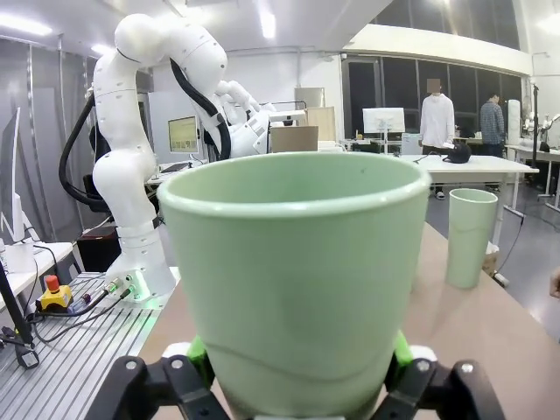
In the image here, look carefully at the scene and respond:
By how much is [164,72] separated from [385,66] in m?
3.942

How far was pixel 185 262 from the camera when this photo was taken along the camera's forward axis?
2.89 inches

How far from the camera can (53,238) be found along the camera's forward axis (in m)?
3.223

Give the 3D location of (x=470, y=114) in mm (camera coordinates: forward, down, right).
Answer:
(5341, -2187, 3893)

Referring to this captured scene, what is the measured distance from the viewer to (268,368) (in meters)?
0.076

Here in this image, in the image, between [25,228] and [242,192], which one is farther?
[25,228]

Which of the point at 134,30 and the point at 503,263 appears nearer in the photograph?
the point at 134,30

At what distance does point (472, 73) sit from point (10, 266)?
7135mm

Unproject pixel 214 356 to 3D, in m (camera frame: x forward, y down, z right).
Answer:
(0.086, 0.040, -0.019)

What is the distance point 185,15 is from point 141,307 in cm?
398.5

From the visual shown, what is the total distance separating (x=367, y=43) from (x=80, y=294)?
5706 millimetres

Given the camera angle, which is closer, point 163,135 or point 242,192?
point 242,192

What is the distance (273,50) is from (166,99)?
2.021m

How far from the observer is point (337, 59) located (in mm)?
4991

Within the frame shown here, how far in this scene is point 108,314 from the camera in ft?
2.357

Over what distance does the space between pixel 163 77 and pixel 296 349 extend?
5.621 metres

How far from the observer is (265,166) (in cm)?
12.2

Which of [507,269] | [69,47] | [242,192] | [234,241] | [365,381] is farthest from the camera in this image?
[69,47]

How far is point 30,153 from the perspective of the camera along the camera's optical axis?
2711 mm

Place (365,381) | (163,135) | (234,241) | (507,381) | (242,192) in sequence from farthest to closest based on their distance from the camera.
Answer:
1. (163,135)
2. (507,381)
3. (242,192)
4. (365,381)
5. (234,241)

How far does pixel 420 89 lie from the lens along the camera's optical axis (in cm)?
520.6

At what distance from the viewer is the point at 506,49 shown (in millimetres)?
4638

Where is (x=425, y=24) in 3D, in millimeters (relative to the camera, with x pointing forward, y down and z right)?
(4620, -3698, 2733)
